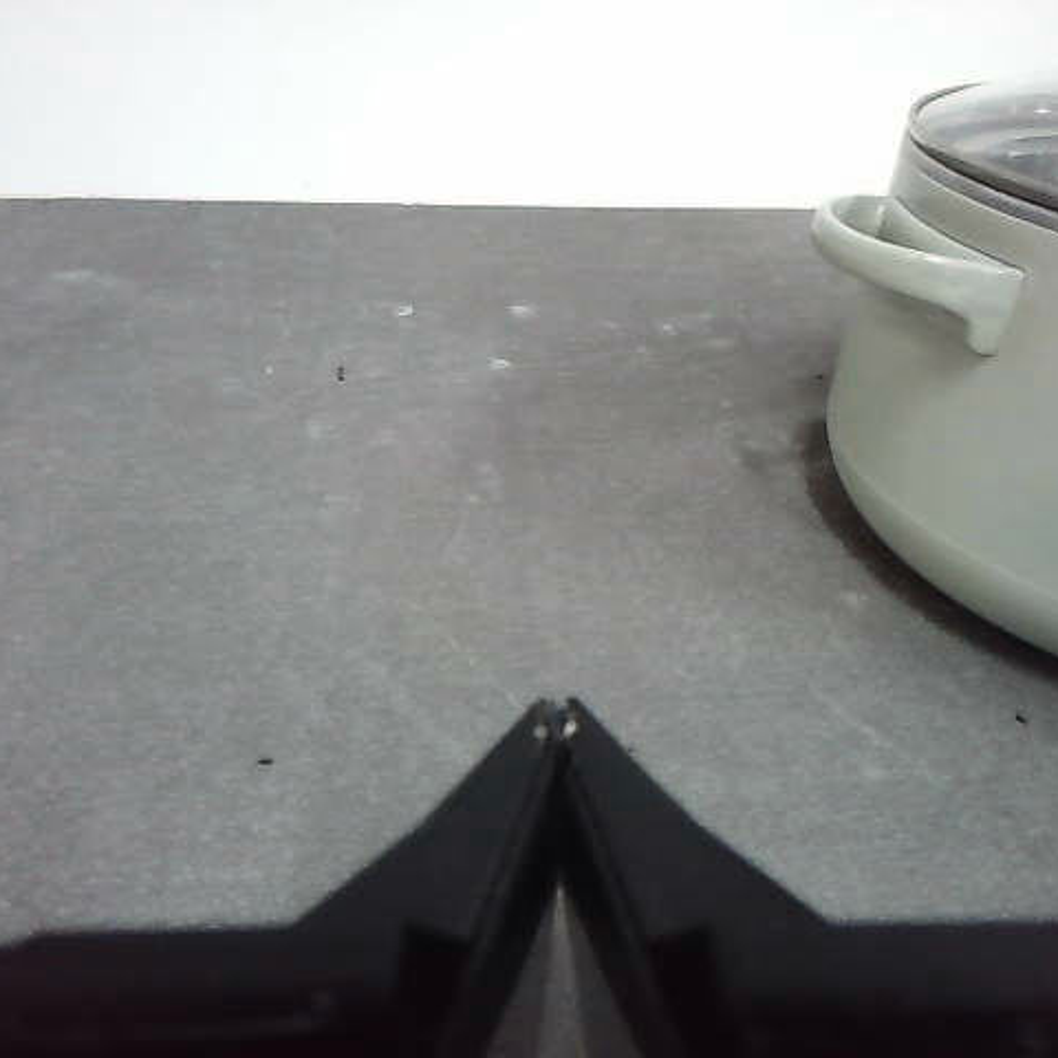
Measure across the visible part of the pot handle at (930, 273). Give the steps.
Actual size ≈ 6.3 cm
Endpoints: (818, 209), (1008, 317)
Size in the image = √((1008 − 818)² + (317 − 209)²) = 219 px
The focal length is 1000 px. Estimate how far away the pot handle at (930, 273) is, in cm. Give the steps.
Depth = focal length × actual size / size in the image = 1000 × 6.3 / 219 = 28.8 cm
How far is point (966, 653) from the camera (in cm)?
32.5
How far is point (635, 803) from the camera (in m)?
0.100
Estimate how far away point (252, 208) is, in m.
0.697
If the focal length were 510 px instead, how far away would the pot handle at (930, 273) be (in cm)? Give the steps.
Depth = focal length × actual size / size in the image = 510 × 6.3 / 219 = 14.7 cm
